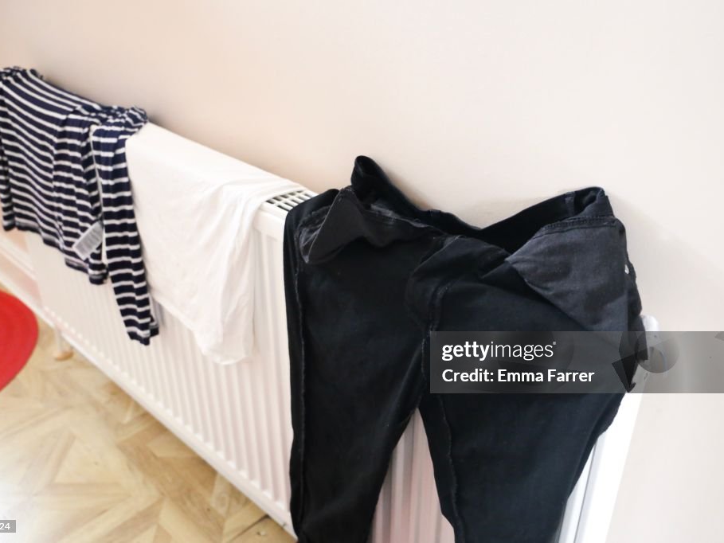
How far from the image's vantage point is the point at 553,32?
705mm

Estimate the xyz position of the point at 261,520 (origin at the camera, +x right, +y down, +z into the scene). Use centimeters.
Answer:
(-21, 53, 147)

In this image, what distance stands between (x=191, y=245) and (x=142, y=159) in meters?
0.17

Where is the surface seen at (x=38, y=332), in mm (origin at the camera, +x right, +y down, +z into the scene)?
(-966, 182, 2060)

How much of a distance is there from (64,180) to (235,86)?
0.44m

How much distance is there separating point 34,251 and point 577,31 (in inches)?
57.3

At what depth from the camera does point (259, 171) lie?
3.47 ft

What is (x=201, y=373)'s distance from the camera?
1327mm

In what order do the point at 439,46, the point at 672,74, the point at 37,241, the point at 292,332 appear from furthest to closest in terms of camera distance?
the point at 37,241 > the point at 292,332 > the point at 439,46 > the point at 672,74

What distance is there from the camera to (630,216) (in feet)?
2.40

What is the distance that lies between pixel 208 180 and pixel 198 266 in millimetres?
153

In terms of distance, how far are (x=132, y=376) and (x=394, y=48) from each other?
3.55ft

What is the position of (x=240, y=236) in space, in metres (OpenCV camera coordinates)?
(-0.17, -0.05, 1.00)

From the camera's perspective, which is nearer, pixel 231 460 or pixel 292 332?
pixel 292 332

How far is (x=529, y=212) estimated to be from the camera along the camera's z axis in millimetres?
782

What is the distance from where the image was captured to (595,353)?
68 cm

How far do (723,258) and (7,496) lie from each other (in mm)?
1500

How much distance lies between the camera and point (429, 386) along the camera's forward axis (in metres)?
0.79

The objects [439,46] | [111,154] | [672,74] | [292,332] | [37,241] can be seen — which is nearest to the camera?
[672,74]

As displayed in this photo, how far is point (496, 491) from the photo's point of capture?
2.55 feet

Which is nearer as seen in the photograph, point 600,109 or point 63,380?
point 600,109

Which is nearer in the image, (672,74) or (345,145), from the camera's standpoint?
(672,74)

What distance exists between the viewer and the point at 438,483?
2.73 ft
